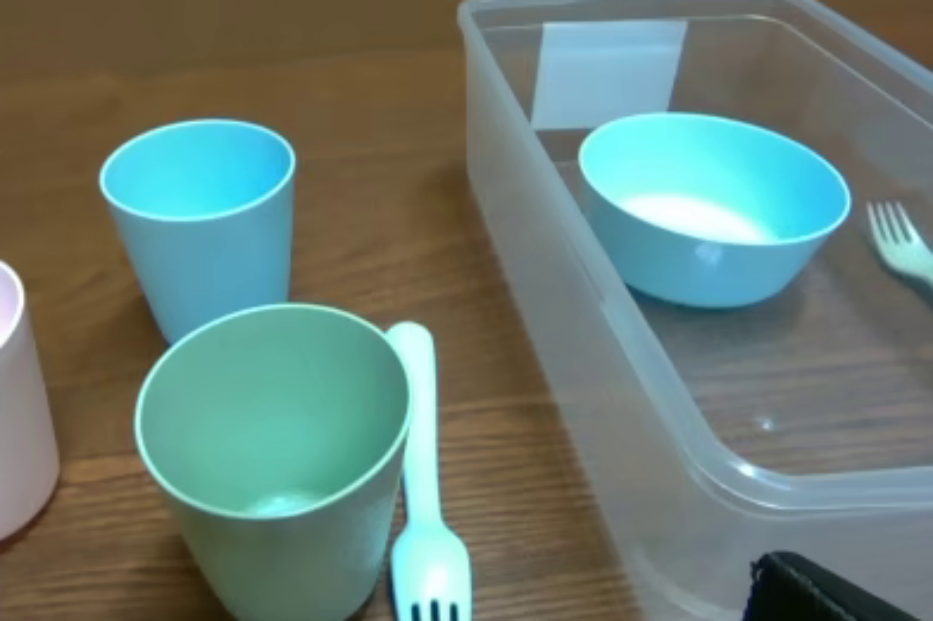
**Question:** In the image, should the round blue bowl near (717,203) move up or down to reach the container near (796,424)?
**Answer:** down

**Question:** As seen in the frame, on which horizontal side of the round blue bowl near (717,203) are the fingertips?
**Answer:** left

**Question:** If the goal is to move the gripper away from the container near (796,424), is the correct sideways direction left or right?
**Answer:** left

